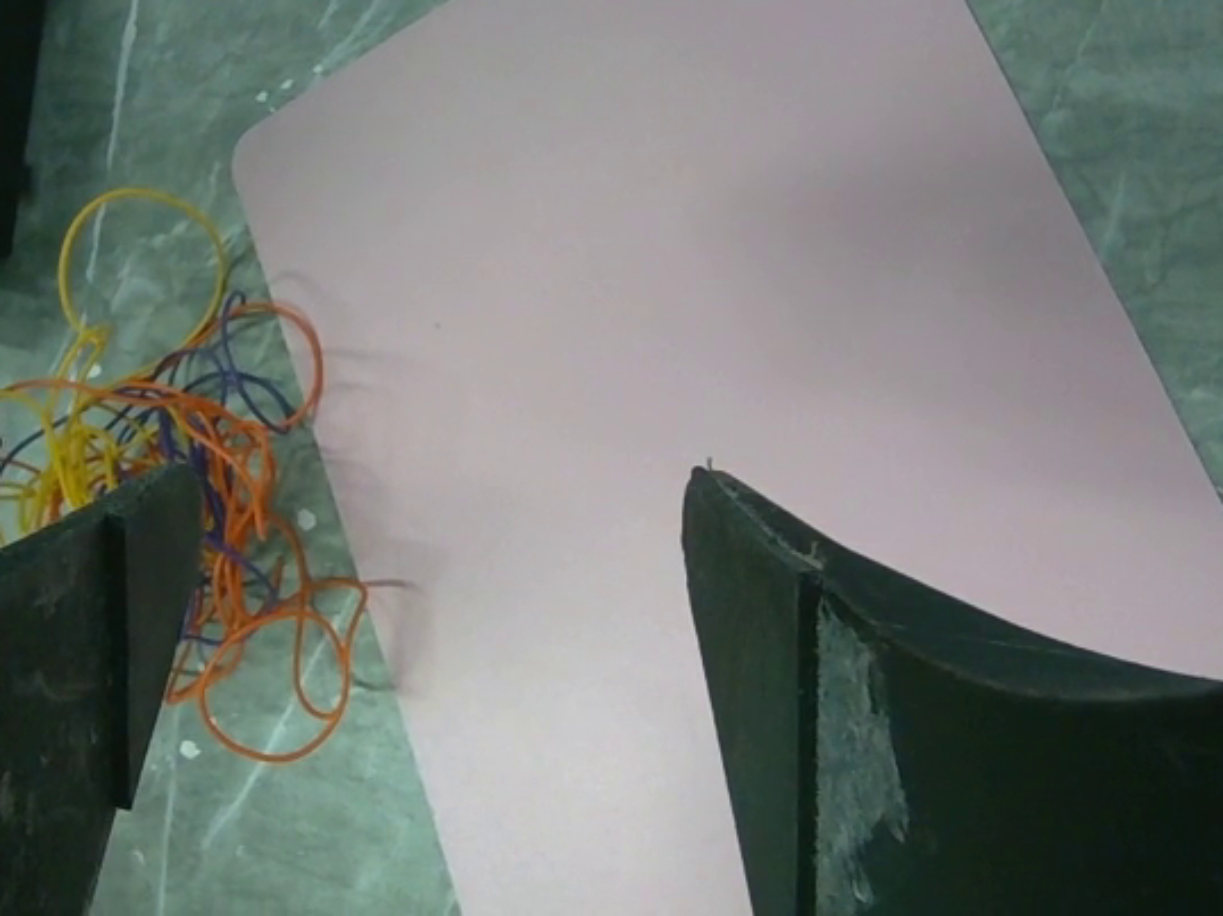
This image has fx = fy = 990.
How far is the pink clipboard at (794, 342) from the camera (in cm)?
27.0
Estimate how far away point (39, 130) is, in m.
0.39
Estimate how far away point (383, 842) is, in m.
0.30
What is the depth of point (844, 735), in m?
0.08
